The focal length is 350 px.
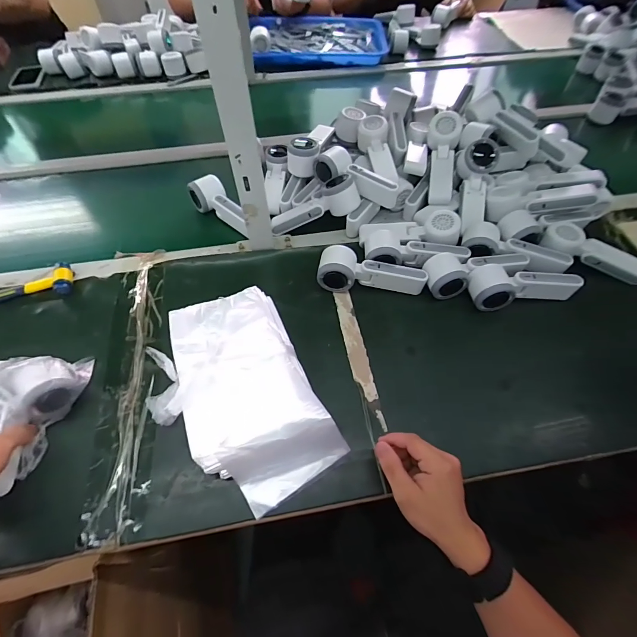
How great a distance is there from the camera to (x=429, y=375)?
1.997ft

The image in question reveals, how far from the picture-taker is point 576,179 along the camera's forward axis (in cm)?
59.7

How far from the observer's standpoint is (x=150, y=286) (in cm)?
56.4

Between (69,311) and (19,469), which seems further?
(69,311)

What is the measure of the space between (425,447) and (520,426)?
0.164 m

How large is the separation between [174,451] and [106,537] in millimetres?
105

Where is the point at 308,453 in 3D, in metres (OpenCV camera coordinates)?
(-0.012, 0.160, 0.416)

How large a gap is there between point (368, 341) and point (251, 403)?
35.5 centimetres

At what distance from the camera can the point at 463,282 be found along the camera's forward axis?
0.536m

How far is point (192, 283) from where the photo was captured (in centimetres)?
56.9

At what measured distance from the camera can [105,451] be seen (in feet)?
1.431

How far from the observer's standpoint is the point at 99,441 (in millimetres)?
443

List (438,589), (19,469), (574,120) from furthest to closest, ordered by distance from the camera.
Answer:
(574,120) > (438,589) > (19,469)

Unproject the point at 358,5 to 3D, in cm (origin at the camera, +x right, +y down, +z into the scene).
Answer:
(15.2, -120.6, 134.8)

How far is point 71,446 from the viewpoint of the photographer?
0.454 m

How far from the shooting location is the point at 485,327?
1.705 feet

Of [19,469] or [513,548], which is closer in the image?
[19,469]

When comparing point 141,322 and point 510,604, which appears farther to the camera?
point 141,322

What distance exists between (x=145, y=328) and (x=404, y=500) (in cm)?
42.2

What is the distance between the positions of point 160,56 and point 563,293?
1145 mm

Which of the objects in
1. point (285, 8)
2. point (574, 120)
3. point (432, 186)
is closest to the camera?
point (432, 186)

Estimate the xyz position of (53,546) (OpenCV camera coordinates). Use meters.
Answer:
(-0.312, 0.268, 0.413)

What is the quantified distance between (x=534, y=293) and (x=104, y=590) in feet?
2.353
